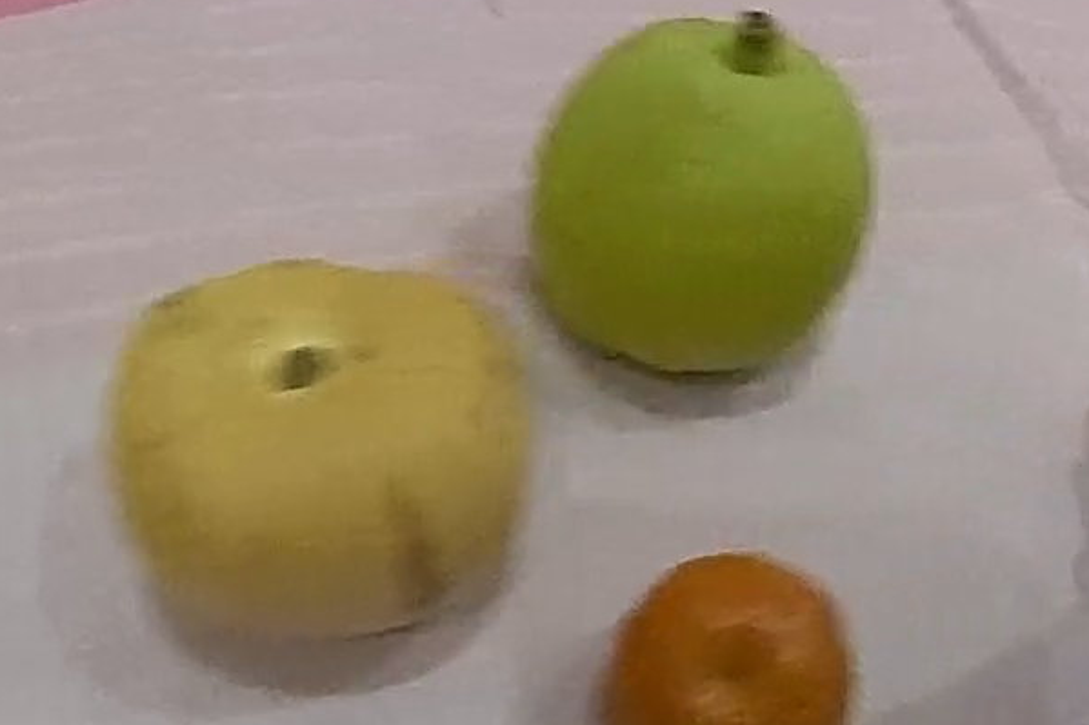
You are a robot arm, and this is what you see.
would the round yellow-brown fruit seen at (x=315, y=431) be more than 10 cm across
Nope.

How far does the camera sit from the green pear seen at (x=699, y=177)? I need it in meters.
0.176 m.

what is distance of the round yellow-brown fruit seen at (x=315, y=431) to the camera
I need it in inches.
6.0 in.

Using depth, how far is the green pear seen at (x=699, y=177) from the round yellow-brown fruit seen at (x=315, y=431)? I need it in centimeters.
7.9 cm.

